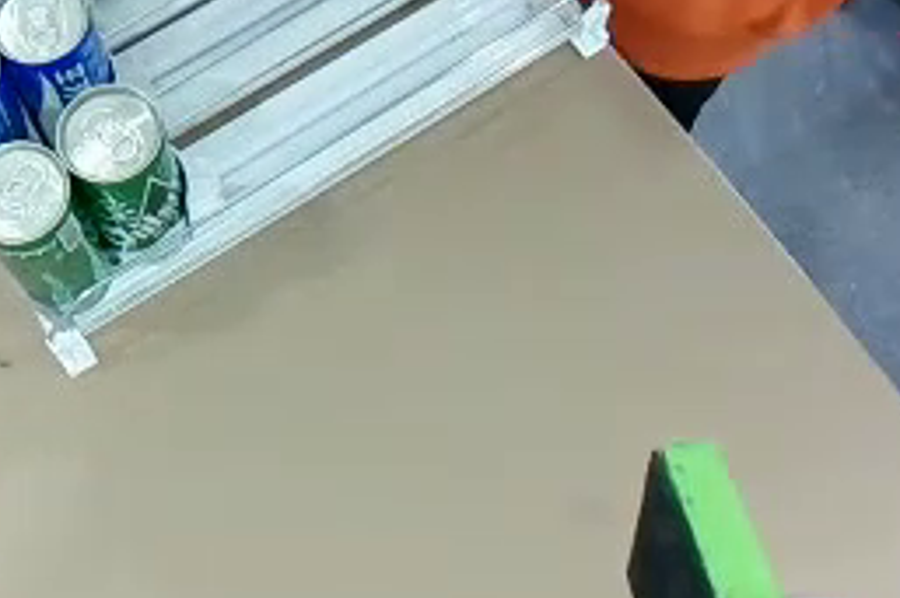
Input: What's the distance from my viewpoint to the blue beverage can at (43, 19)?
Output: Around 62.5 cm.
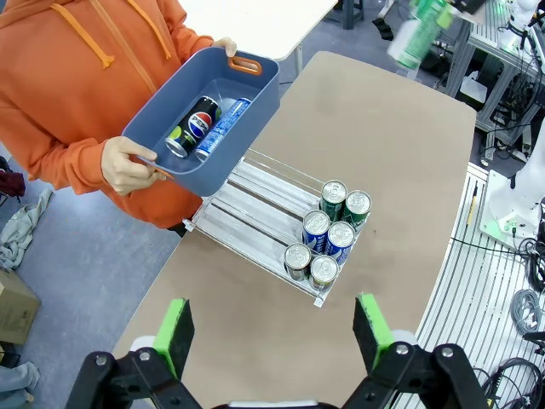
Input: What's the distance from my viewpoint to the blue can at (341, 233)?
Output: Around 56.2 cm.
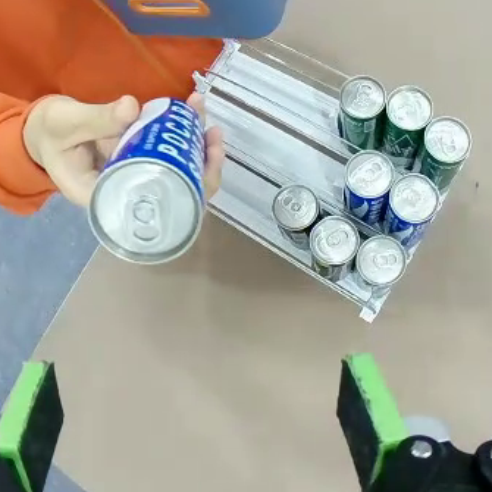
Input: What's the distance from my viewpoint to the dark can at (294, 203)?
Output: Around 55.5 cm.
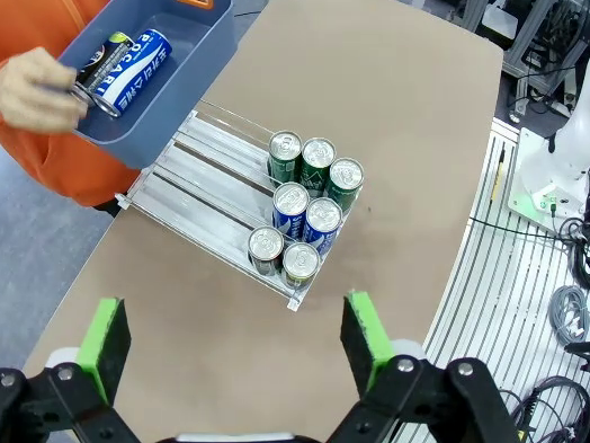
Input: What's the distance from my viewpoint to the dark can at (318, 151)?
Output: Around 60.2 cm.
